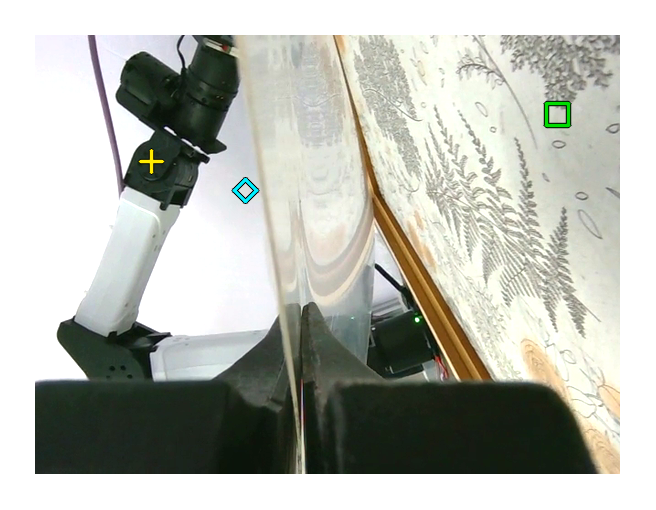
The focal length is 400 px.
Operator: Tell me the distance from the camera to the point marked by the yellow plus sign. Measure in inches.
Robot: Somewhere near 16.8 in.
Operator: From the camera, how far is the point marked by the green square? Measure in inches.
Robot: That's 4.3 in.
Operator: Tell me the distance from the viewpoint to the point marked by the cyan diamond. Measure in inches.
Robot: Around 26.3 in.
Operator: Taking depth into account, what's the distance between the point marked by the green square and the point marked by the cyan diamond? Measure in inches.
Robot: It's about 23.6 in.
